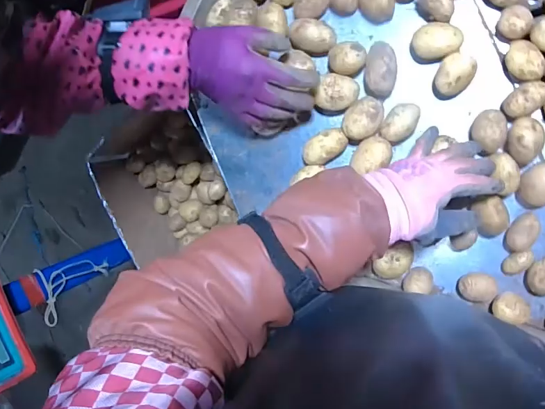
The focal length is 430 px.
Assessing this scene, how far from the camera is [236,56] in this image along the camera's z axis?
440 millimetres

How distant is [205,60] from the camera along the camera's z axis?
0.442 meters

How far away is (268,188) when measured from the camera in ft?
1.937

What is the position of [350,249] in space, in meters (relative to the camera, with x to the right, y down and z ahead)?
(0.068, 0.040, 0.370)

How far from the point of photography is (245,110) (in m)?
0.489

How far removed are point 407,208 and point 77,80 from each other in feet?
1.221

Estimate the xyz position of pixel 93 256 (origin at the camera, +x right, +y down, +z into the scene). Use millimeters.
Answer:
(-419, 112, 917)

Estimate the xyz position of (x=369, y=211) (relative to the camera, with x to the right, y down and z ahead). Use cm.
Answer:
(8.6, 0.6, 37.3)

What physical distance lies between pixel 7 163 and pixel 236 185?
206.8 centimetres

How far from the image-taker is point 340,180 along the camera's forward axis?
0.404 meters

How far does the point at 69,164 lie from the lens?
180.7cm

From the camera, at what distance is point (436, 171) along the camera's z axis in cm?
40.7

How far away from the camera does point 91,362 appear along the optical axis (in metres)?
0.260

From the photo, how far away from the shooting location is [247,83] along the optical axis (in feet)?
1.476
